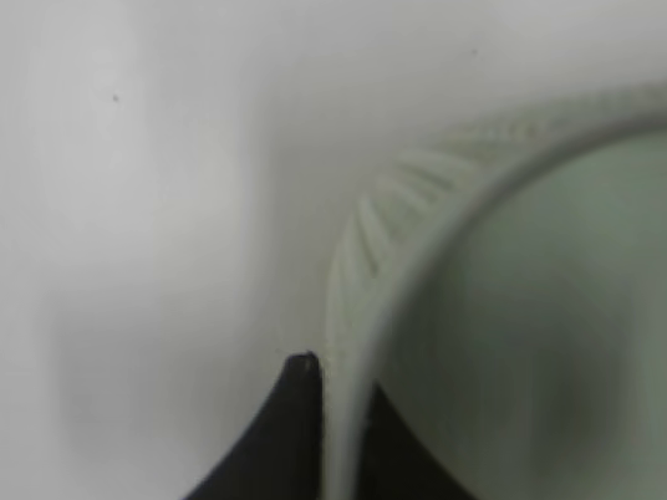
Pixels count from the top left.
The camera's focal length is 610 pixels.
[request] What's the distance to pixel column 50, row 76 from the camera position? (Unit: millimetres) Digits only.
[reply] 141
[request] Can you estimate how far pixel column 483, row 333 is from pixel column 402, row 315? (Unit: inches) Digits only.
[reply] 0.8
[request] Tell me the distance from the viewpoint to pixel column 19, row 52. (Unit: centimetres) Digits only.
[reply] 13.9
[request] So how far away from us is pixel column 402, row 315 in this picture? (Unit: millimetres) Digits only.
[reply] 155
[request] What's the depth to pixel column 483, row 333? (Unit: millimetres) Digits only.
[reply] 156
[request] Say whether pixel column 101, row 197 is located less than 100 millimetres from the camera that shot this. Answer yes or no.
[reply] no
